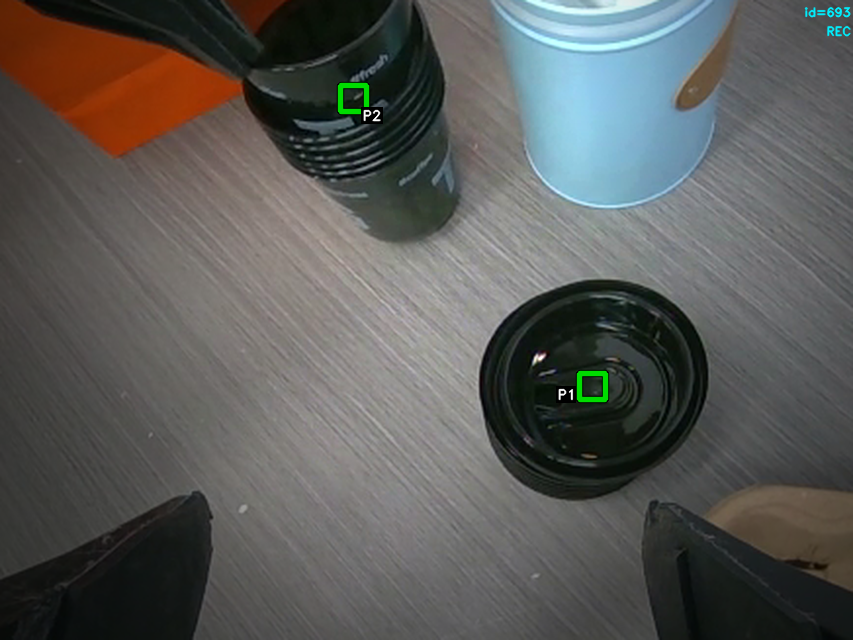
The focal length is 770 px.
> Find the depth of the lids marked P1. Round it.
13 inches
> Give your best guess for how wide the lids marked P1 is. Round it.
4 inches
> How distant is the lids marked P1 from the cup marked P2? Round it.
6 inches
